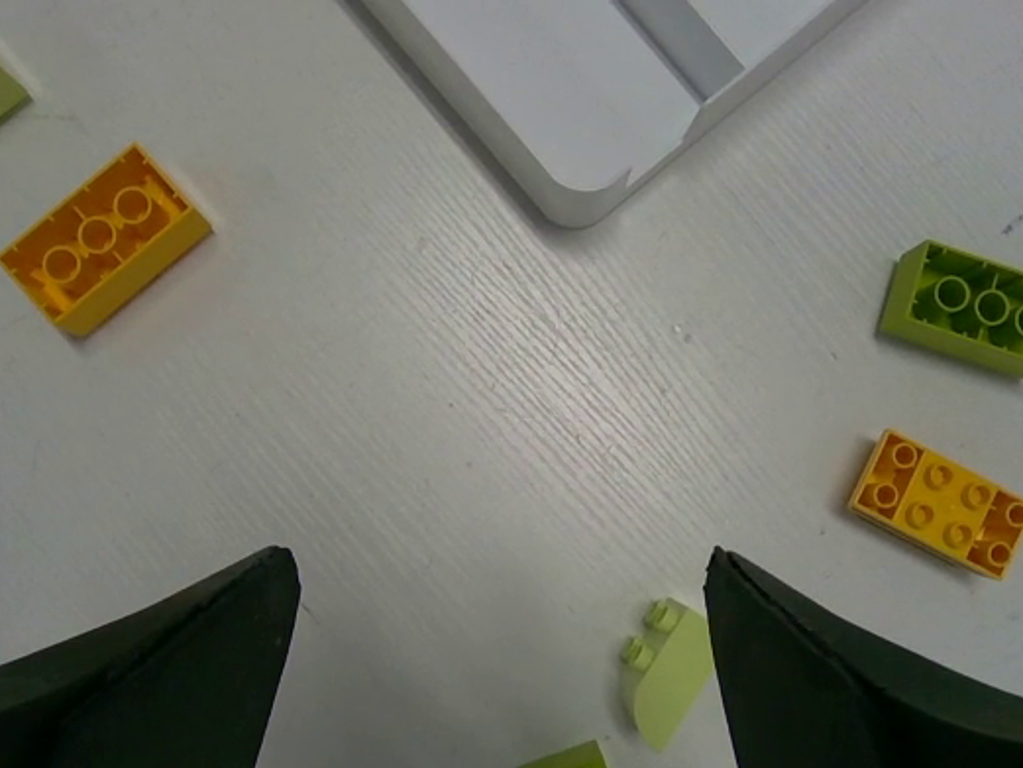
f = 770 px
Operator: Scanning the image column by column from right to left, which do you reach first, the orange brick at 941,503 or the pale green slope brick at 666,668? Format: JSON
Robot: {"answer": "the orange brick"}
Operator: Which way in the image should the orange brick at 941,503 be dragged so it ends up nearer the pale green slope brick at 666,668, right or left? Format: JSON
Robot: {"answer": "left"}
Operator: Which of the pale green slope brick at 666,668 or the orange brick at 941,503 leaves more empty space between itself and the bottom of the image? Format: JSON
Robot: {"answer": "the orange brick"}
